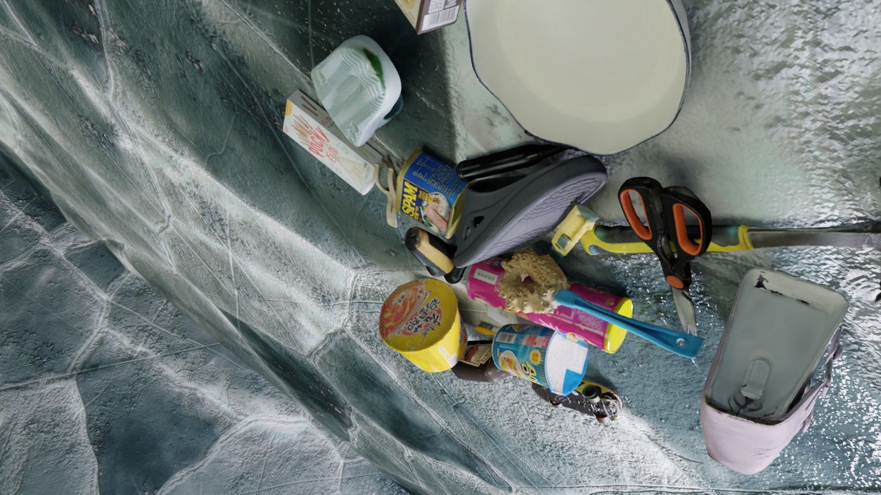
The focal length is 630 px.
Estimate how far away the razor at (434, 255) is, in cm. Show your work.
Opposite edges: (404, 237), (464, 273)
Physical size across the view ≈ 9.6 cm
Size in the image = √((464 - 404)² + (273 - 237)²) = 70 px
Depth = focal length · physical size / size in the image = 630 · 9.6 / 70 = 86.4 cm
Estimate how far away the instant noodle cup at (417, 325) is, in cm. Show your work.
Opposite edges: (426, 278), (426, 371)
Physical size across the view ≈ 15.7 cm
Size in the image = 371 - 278 = 93 px
Depth = focal length · physical size / size in the image = 630 · 15.7 / 93 = 106.4 cm
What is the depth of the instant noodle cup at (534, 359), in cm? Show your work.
Opposite edges: (493, 339), (585, 373)
Physical size across the view ≈ 13.7 cm
Size in the image = √((585 - 493)² + (373 - 339)²) = 98 px
Depth = focal length · physical size / size in the image = 630 · 13.7 / 98 = 88.1 cm
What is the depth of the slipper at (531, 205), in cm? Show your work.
Opposite edges: (455, 232), (607, 176)
Physical size across the view ≈ 18.2 cm
Size in the image = √((607 - 455)² + (232 - 176)²) = 162 px
Depth = focal length · physical size / size in the image = 630 · 18.2 / 162 = 70.8 cm
